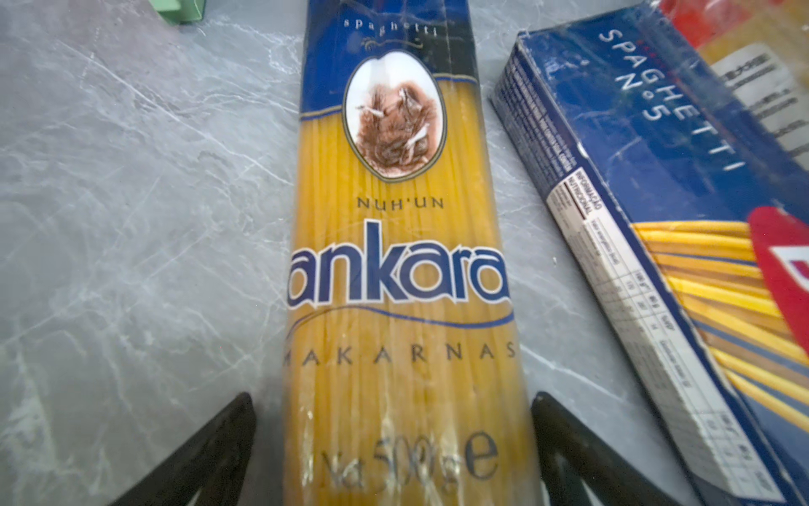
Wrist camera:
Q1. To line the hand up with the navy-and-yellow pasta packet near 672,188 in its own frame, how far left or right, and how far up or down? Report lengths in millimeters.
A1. right by 88 millimeters, up by 63 millimeters

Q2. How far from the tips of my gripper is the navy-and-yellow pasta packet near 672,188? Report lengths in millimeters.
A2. 111 millimeters

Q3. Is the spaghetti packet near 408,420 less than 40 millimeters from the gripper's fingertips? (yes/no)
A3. yes

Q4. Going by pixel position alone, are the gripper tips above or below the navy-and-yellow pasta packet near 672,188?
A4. below

